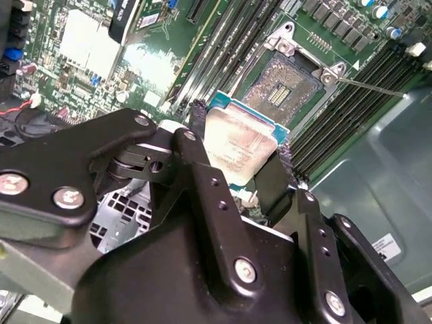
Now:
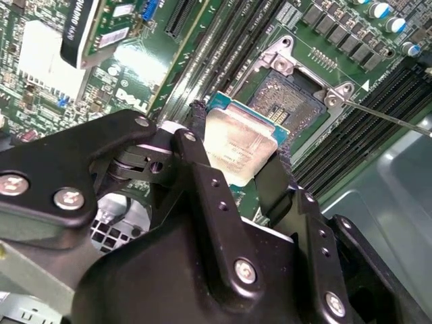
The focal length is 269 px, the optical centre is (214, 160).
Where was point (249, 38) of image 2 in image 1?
[257, 24]
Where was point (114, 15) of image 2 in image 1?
[152, 2]
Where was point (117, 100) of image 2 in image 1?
[141, 79]
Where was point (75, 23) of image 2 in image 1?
[124, 7]
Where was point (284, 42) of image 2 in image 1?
[286, 27]
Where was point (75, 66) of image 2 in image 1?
[120, 42]
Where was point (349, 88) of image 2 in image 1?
[342, 67]
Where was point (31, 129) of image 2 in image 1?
[64, 106]
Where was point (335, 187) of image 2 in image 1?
[331, 157]
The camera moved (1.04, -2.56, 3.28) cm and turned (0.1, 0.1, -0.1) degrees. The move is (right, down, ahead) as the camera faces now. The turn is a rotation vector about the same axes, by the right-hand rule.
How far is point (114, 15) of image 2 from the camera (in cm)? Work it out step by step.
Match in image 1: (152, 2)
Lens distortion: small
With the camera's turn undone = (152, 2) rotated by (-0.1, -0.1, 0.1) degrees = (152, 2)
Shift in x = 152 - 114 = 38 px
Pixels from centre = 152 - 214 = -62 px
Depth = (focal length · move right - pixels from centre · move ahead) / shift = (269 · 1.04 - (-62) · 3.28) / 38 = (279.76 - (-203.36)) / 38 = 483.12 / 38 = 12.7 cm
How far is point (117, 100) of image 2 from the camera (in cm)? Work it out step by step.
Match in image 1: (141, 79)
Lens distortion: small
With the camera's turn undone = (141, 79) rotated by (-0.1, -0.1, 0.1) degrees = (141, 79)
Shift in x = 141 - 117 = 24 px
Pixels from centre = 141 - 214 = -73 px
Depth = (focal length · move right - pixels from centre · move ahead) / shift = (269 · 1.04 - (-73) · 3.28) / 24 = (279.76 - (-239.44)) / 24 = 519.2 / 24 = 21.6 cm
